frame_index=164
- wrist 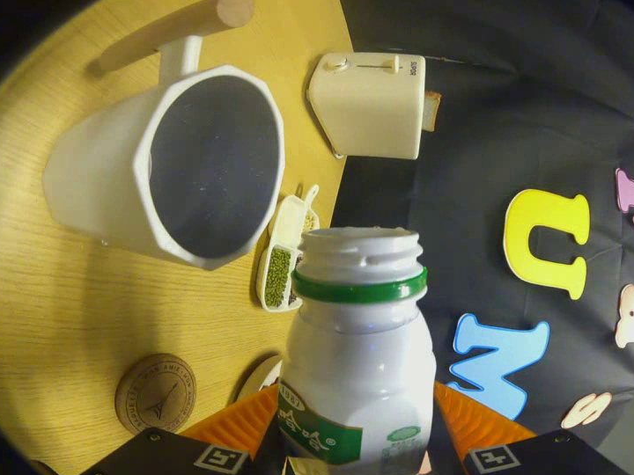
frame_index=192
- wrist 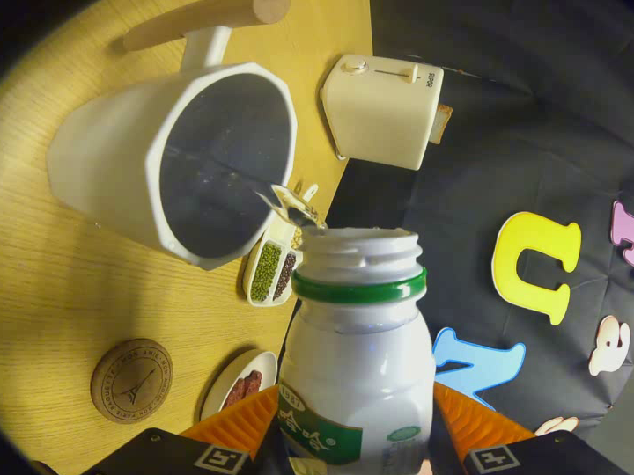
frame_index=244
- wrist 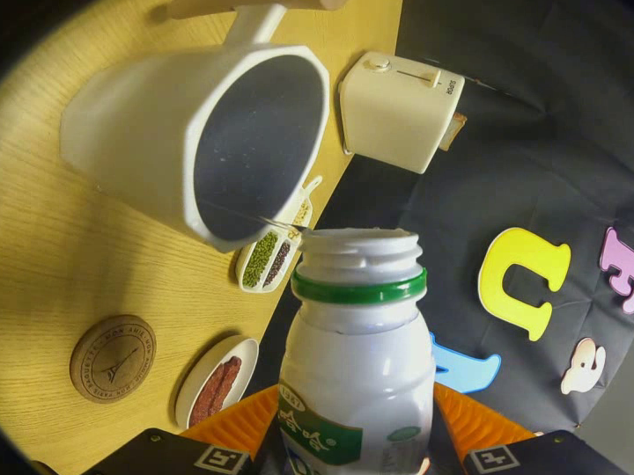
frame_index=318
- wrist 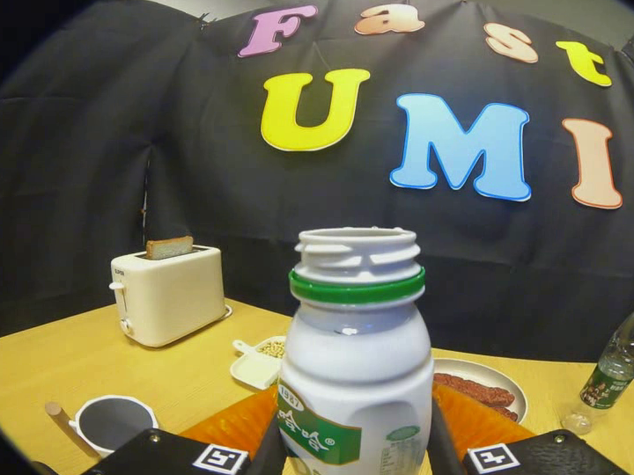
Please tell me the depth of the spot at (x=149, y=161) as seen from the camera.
110.9 cm.

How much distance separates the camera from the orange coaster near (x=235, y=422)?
9.1 cm.

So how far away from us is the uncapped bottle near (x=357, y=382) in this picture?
7.3 cm.

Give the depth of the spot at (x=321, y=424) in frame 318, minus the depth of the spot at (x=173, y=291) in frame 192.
-17.0 cm.

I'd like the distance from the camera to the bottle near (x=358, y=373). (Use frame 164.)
7.5 cm.

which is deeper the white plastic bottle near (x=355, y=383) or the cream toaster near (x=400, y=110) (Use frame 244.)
The cream toaster.

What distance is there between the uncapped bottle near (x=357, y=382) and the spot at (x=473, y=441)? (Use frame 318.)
5.4 cm.

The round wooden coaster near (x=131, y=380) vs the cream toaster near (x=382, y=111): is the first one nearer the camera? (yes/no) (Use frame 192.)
Yes.

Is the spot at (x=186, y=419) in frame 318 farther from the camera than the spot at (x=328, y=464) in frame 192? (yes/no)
Yes.

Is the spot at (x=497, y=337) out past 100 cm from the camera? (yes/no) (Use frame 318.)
No.

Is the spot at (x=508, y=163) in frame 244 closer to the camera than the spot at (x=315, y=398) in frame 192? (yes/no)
No.

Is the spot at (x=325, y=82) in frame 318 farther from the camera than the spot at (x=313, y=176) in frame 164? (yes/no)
Yes.

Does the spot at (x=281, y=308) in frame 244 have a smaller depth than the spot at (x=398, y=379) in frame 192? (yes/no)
No.

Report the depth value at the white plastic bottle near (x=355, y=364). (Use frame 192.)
7.6 cm.

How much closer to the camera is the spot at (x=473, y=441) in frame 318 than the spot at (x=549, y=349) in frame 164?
48.2 cm.

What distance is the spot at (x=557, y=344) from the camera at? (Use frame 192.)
57.6 cm.

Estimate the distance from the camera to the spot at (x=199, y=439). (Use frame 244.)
7.5 cm.

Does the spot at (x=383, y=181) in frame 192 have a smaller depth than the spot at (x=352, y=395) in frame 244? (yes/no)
No.

